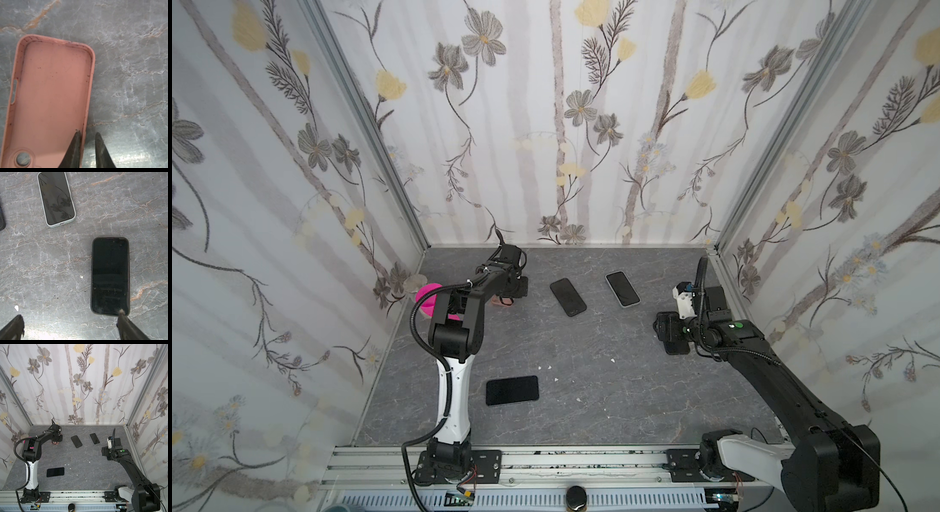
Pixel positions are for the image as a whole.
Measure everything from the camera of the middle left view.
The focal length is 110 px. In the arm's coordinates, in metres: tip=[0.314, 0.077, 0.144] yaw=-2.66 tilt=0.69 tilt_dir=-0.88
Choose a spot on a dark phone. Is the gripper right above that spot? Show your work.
Dark phone: pixel (110, 276)
Spot straight below the gripper: (79, 299)
Error right in the picture ≈ 0.065 m
Error up in the picture ≈ 0.044 m
Picture right, in the arm's axes = (cos(yaw), sin(yaw)) = (cos(-2.66), sin(-2.66)) = (-0.886, -0.463)
Picture up, in the arm's axes = (-sin(yaw), cos(yaw)) = (0.463, -0.886)
Move = error right × picture right + error up × picture up = 0.065 × (-0.886, -0.463) + 0.044 × (0.463, -0.886) = (-0.037, -0.069) m
Goal = tip + move = (0.314, 0.077) + (-0.037, -0.069) = (0.277, 0.008) m
Length of the move = √((-0.037)² + (-0.069)²) = 0.078 m
Lined up (within 0.02 m)? 0.078 ≥ 0.02, so no
